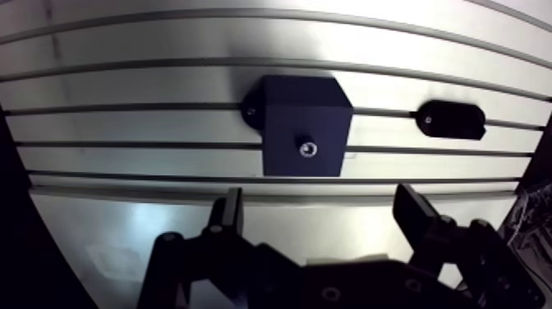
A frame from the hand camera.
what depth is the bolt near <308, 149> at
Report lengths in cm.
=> 27.5 centimetres
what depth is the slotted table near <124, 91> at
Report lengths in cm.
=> 31.5 centimetres
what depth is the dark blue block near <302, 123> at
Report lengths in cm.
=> 26.5 centimetres
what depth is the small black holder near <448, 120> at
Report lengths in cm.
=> 31.8 centimetres
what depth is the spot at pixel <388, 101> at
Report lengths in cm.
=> 32.7 centimetres
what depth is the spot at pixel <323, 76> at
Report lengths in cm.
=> 31.1 centimetres
